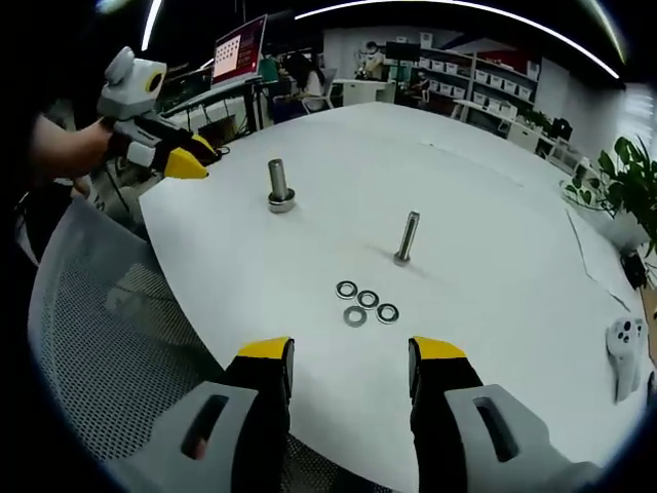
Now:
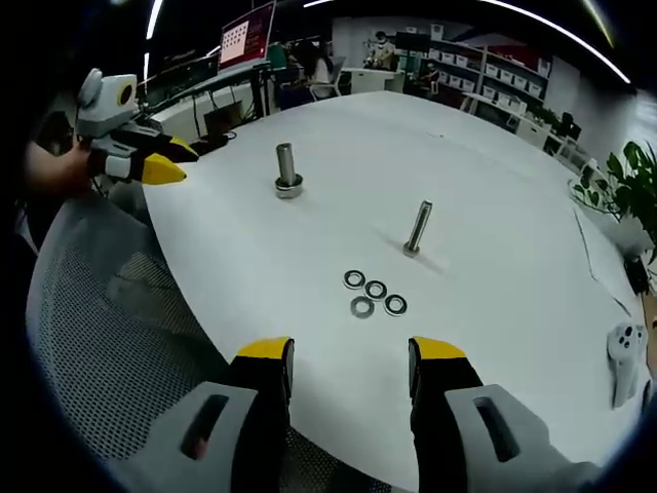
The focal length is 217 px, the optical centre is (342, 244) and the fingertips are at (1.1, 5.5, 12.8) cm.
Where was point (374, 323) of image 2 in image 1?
[367, 331]
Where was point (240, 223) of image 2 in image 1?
[234, 237]
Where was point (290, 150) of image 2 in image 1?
[281, 166]
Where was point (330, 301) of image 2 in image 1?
[323, 310]
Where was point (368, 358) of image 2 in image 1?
[362, 365]
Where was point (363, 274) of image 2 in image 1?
[356, 284]
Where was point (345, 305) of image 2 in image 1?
[338, 314]
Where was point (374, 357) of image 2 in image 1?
[369, 364]
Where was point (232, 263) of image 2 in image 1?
[227, 276]
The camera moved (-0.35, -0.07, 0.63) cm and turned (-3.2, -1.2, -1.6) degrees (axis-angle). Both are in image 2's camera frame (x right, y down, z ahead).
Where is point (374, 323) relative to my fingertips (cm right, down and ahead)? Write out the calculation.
Match in image 1: (367, 331)
Lens distortion: small
Corrected for the turn = (367, 331) rotated by (3.2, 1.2, 1.6) degrees = (369, 318)
Disparity in x = 369 - 374 = -5 px, too small to triangulate
Depth by eye ≈ 16.4 cm
Right of the camera ≈ 2.5 cm
Down from the camera ≈ 6.3 cm
From the fingertips = (right, down, depth) - fingertips = (2.5, 6.3, 16.4) - (1.1, 5.5, 12.8) = (1.4, 0.8, 3.6) cm
If I closed now, would that point be between the fingertips? no
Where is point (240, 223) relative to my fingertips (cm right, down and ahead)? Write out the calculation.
Match in image 1: (234, 237)
Lens distortion: small
Corrected for the turn = (234, 237) rotated by (3.2, 1.2, 1.6) degrees = (240, 222)
Disparity in y = 222 - 223 = -1 px, too small to triangulate
Depth by eye ≈ 24.0 cm
Right of the camera ≈ -12.2 cm
Down from the camera ≈ -2.6 cm
From the fingertips = (right, down, depth) - fingertips = (-12.2, -2.6, 24.0) - (1.1, 5.5, 12.8) = (-13.3, -8.1, 11.2) cm
If I closed now, would that point be between the fingertips? no
